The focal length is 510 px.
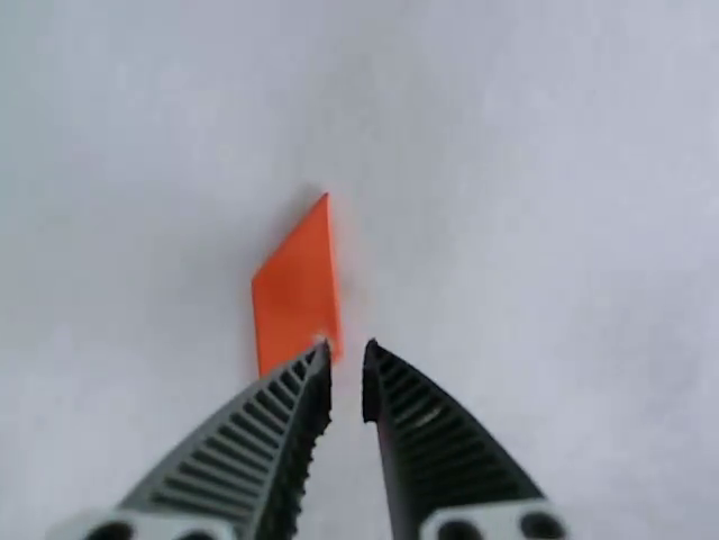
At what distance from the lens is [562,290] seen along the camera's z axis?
165mm

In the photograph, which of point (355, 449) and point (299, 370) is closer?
point (299, 370)

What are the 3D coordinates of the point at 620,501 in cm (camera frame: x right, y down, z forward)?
(8.6, 7.6, 16.7)

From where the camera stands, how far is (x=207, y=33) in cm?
15.9

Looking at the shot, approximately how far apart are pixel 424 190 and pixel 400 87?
0.034 meters

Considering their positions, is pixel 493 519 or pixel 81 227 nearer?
pixel 493 519

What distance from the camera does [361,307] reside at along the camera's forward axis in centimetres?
16.2

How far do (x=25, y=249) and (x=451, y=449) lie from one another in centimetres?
14.2

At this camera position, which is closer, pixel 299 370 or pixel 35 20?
pixel 299 370

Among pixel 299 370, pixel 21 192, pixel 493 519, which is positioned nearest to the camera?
pixel 493 519

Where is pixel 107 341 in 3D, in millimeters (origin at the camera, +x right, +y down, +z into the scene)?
(-79, 23, 161)

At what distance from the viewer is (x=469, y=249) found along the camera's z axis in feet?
0.537

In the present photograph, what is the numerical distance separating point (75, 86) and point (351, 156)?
0.288 ft

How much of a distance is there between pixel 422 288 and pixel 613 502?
0.309 ft

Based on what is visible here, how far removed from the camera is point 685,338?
169 millimetres

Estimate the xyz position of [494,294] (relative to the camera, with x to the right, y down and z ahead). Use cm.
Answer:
(4.4, 0.8, 16.4)

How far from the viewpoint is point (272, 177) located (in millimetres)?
161

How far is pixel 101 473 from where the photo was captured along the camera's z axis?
16.1 cm

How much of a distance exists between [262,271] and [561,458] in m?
0.114

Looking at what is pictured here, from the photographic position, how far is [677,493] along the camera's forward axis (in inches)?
6.62

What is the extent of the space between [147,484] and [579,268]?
0.456 feet

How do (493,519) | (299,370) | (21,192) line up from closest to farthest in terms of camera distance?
(493,519)
(299,370)
(21,192)

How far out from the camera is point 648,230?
6.56 inches
